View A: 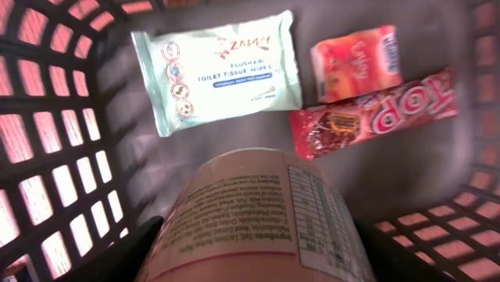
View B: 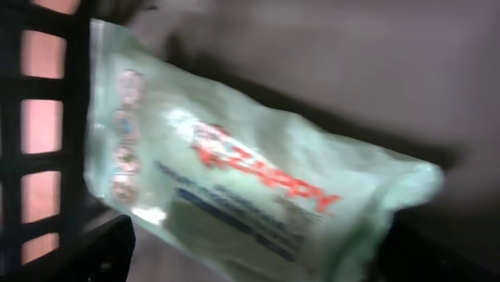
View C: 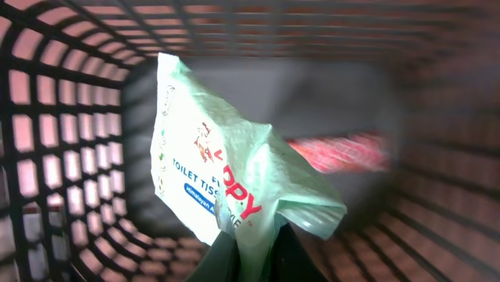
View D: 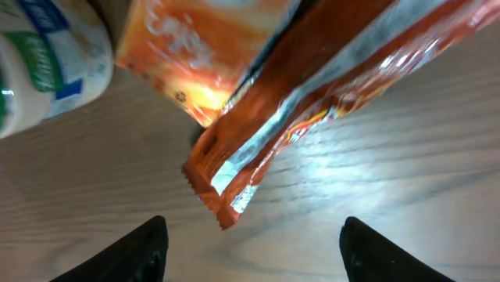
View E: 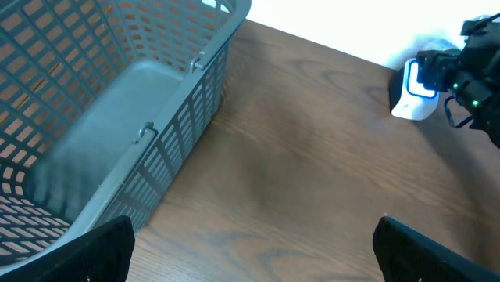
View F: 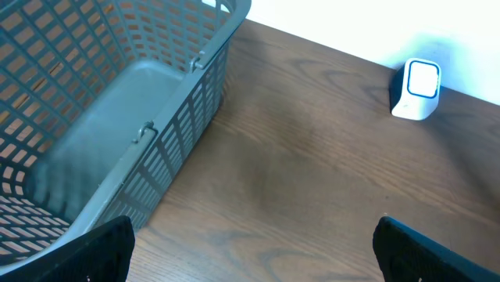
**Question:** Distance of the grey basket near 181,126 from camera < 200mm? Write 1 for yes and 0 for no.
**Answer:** 0

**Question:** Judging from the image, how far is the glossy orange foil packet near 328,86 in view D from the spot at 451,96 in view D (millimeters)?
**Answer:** About 63mm.

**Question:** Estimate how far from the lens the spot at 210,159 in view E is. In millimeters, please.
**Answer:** About 532mm.

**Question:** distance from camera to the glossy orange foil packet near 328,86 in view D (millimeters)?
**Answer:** About 104mm.

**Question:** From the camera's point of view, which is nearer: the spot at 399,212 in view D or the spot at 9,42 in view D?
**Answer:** The spot at 9,42 in view D.

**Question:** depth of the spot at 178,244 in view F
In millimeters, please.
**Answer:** About 459mm.

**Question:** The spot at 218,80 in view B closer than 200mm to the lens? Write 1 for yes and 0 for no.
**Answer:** 1

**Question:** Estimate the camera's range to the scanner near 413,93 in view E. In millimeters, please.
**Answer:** About 576mm.

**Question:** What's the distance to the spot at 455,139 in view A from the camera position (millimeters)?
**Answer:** About 265mm.

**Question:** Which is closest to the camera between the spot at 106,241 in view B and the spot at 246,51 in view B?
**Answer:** The spot at 106,241 in view B.

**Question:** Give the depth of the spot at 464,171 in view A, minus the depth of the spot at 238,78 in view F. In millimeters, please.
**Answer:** -362mm.

